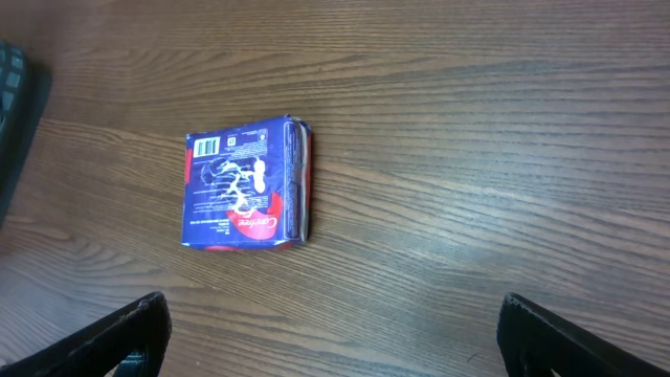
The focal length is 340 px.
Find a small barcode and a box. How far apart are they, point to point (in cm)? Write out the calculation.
Small barcode: pixel (205, 148), depth ≈ 34.2 cm
Box: pixel (247, 174), depth ≈ 31.6 cm
Difference across the image ≈ 5.6 cm
Depth difference = 34.2 - 31.6 = 2.6 cm
Straight-line distance = √(difference across the image² + depth difference²) = √(5.6² + 2.6²) = 6.2 cm
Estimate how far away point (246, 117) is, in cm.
40.5
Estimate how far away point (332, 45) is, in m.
0.378
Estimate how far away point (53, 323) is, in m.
0.469
